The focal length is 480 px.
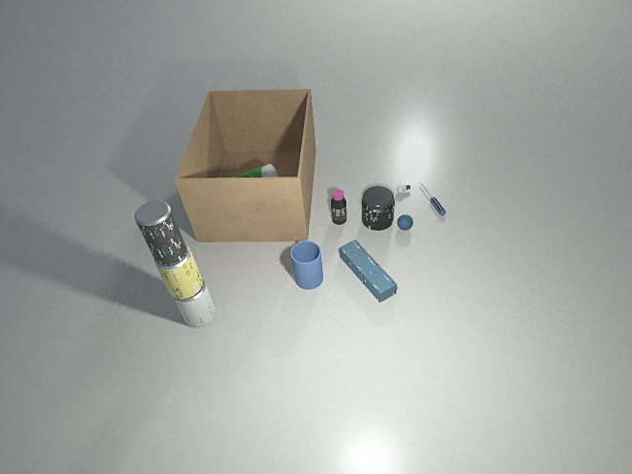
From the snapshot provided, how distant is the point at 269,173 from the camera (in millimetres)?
1337

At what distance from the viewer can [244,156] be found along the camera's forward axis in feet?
5.13

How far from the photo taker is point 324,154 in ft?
5.08

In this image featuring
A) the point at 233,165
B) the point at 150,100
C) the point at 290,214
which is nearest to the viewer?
the point at 290,214

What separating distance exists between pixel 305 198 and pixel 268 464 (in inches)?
24.67

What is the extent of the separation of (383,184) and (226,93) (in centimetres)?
53.5

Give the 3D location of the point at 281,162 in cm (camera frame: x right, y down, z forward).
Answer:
(-10.9, -23.5, 153.1)

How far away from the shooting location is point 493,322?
3.563ft

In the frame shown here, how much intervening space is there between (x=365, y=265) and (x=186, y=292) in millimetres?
421

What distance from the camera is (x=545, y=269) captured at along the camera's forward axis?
46.31 inches

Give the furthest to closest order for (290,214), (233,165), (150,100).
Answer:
1. (150,100)
2. (233,165)
3. (290,214)

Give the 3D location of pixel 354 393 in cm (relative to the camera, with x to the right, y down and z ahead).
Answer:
(8.0, 32.6, 99.9)

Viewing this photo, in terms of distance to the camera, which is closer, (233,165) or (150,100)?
(233,165)

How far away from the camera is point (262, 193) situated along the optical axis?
3.868 feet

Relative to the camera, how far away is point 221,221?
126.0cm

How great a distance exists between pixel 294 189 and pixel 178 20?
1.57m

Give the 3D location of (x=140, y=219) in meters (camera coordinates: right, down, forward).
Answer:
(-0.321, -0.032, 0.901)

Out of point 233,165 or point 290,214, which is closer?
point 290,214

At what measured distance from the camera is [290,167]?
1.51m

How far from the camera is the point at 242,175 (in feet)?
4.47

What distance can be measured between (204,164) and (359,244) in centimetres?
49.7

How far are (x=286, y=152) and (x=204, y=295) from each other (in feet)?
2.13
